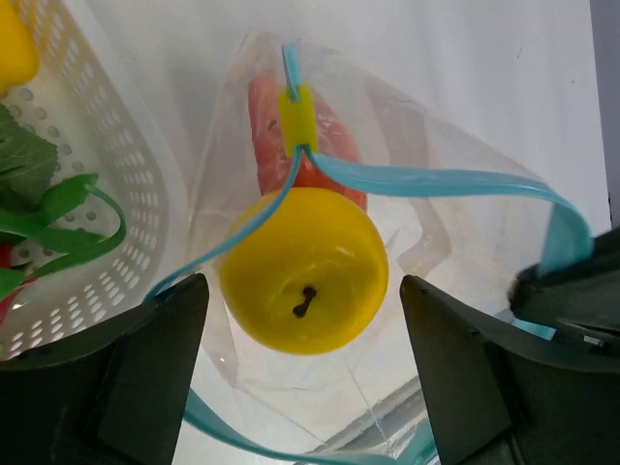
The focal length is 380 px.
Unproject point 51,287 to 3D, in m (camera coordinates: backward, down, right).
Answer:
(-0.230, 0.032, -0.160)

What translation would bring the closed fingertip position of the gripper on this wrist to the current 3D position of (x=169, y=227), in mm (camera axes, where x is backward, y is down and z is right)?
(-39, -24, -69)

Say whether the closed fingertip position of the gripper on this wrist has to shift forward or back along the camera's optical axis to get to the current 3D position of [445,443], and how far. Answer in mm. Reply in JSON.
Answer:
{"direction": "back", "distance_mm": 47}

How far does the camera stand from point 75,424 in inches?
2.50

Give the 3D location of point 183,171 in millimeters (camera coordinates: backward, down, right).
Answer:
(-272, -46, -92)

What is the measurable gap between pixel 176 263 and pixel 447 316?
139mm

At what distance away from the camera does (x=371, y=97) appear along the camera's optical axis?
347 millimetres

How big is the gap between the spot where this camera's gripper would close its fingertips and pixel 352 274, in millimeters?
18

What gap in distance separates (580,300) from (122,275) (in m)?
0.215

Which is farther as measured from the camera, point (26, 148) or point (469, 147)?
point (469, 147)

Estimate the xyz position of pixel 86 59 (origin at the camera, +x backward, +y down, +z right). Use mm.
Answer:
(-177, -84, -107)

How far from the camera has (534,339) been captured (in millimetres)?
84

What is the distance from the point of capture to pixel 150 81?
0.843 ft

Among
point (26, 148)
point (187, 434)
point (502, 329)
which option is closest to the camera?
point (502, 329)

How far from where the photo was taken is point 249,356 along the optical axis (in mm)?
309

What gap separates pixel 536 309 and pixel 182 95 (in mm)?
253

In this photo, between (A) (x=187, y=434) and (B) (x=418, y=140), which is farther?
(B) (x=418, y=140)

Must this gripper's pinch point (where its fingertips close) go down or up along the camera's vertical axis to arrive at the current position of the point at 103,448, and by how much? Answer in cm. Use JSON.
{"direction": "down", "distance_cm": 2.2}

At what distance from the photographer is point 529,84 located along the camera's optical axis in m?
0.462

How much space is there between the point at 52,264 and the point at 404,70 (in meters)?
0.332

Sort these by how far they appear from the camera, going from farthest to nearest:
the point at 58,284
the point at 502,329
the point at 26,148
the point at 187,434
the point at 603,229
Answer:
the point at 603,229
the point at 187,434
the point at 58,284
the point at 26,148
the point at 502,329

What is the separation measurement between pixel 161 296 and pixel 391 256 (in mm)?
288

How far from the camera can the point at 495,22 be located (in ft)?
1.388

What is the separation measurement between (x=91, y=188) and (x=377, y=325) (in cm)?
27.2

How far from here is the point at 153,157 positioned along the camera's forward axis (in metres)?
0.183

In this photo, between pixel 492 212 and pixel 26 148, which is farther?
pixel 492 212

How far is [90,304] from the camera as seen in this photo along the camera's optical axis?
20.7 centimetres
